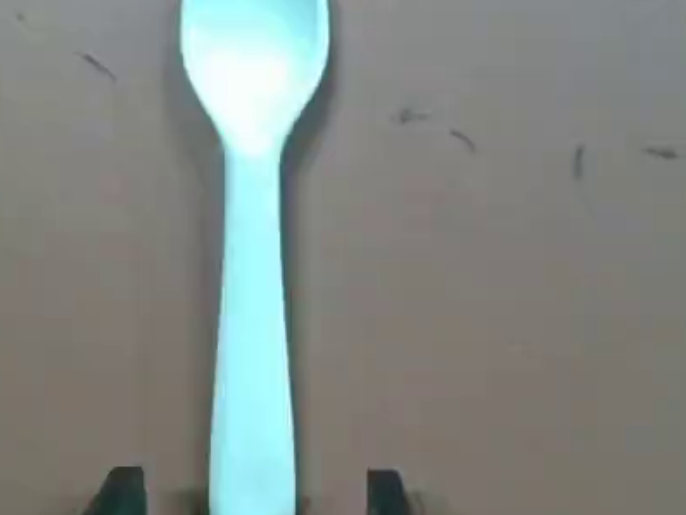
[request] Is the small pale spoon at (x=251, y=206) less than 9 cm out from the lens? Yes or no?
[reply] No.
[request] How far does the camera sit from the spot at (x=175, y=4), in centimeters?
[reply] The spot at (x=175, y=4) has a depth from the camera of 15 cm.
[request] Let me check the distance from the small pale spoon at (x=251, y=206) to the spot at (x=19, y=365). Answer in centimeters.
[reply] Straight-line distance, the small pale spoon at (x=251, y=206) to the spot at (x=19, y=365): 7 cm.
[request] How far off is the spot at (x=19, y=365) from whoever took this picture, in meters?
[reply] The spot at (x=19, y=365) is at a depth of 0.16 m.
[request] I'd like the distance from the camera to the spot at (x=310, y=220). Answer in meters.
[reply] In this image, the depth of the spot at (x=310, y=220) is roughly 0.16 m.
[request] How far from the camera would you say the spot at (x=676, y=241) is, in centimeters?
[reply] The spot at (x=676, y=241) lies at roughly 16 cm from the camera.
